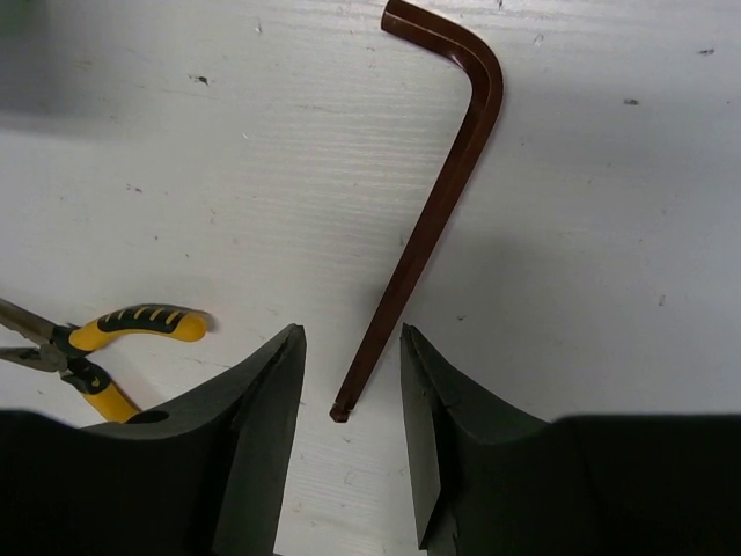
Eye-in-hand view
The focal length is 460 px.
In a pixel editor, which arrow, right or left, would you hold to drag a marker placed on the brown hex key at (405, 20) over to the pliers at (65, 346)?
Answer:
left
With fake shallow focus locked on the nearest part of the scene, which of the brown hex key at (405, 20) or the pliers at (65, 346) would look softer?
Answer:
the pliers
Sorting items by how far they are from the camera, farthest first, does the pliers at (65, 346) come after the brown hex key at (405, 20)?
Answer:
no
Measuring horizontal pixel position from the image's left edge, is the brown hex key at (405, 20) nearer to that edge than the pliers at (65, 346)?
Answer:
no
